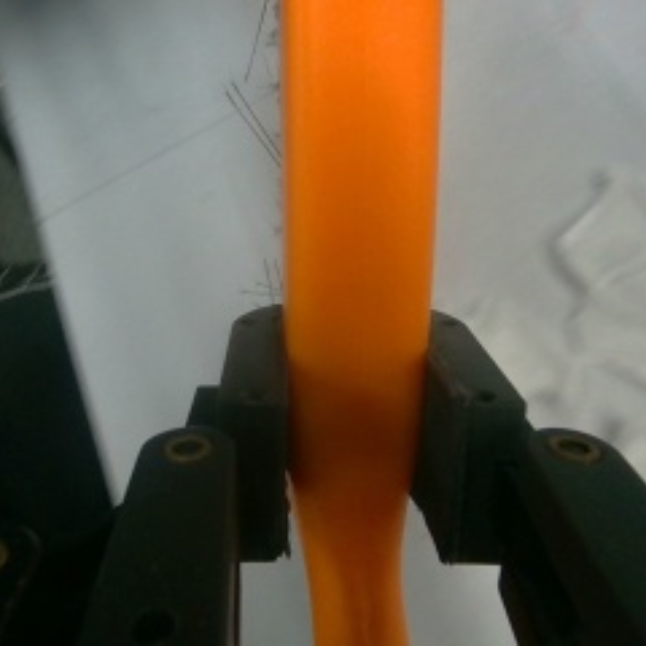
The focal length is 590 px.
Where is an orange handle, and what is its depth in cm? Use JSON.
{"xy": [362, 44], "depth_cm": 7.7}
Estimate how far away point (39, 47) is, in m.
0.24
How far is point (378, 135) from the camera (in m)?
0.08
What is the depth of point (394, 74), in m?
0.08
